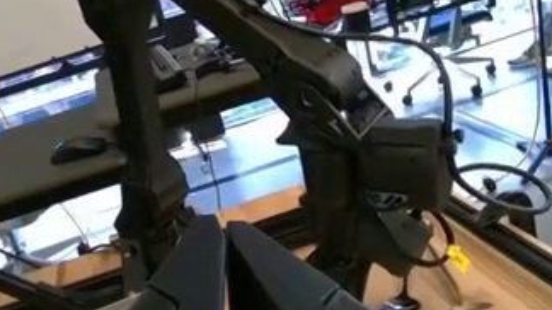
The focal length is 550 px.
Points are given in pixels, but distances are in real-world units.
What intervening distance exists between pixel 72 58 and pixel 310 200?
9.318 ft

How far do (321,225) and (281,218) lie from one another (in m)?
0.267

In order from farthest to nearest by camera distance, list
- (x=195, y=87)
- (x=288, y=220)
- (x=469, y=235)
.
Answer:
1. (x=195, y=87)
2. (x=288, y=220)
3. (x=469, y=235)

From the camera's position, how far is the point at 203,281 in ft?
0.246

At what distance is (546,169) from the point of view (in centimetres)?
256.8

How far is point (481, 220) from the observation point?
0.699m

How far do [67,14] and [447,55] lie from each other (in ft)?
7.714

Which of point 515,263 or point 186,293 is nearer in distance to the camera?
point 186,293

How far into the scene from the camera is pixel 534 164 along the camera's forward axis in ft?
8.481

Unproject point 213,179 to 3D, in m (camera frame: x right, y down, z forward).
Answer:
(-0.363, 0.140, 3.121)

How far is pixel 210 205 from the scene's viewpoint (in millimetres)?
2904

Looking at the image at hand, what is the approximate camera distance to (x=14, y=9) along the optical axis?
9.320 feet

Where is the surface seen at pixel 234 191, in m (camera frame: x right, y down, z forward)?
(-0.235, 0.196, 2.976)

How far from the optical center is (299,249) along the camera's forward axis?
761mm

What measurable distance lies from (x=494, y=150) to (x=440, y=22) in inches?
42.54

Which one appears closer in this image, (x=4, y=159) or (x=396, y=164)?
(x=396, y=164)

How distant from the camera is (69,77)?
3104 mm

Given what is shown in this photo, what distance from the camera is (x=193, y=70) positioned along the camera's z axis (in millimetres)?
1181

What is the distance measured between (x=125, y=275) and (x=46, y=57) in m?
2.603

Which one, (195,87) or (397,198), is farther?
(195,87)

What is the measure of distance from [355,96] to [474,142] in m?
2.602

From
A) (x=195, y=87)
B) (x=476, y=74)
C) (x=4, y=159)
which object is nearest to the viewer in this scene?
(x=195, y=87)

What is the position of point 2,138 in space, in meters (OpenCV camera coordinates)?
(-0.757, -0.044, 1.425)
